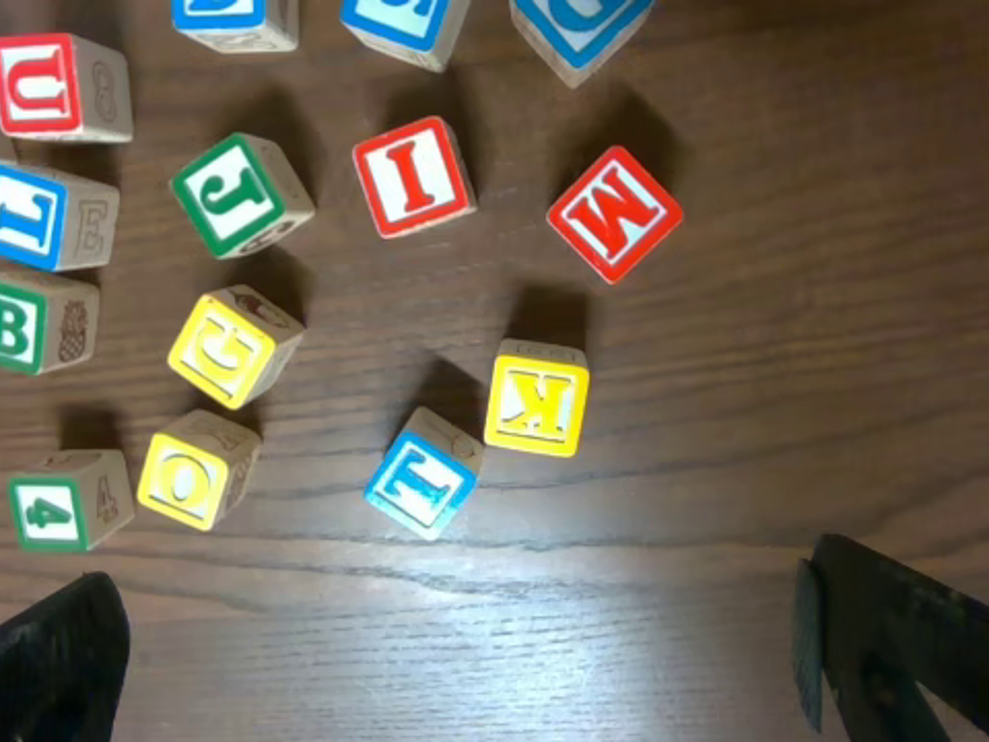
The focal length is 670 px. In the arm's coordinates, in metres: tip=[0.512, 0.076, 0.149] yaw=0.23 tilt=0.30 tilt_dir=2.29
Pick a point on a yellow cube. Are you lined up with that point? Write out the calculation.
Yellow cube: at (540, 372)
Spot straight below the gripper: (500, 413)
Gap right in the image ≈ 0.012 m
Gap up in the image ≈ 0.014 m
Image right, in the arm's axes = (cos(yaw), sin(yaw)) = (cos(0.23), sin(0.23)) = (0.974, 0.228)
Image up, in the arm's axes = (-sin(yaw), cos(yaw)) = (-0.228, 0.974)
Move = gap right × image right + gap up × image up = 0.012 × (0.974, 0.228) + 0.014 × (-0.228, 0.974) = (0.008, 0.016) m
Goal = tip + move = (0.512, 0.076) + (0.008, 0.016) = (0.520, 0.092) m
Length of the move = √(0.008² + 0.016²) = 0.018 m
Lined up (within 0.02 m)? 0.018 < 0.02, so yes
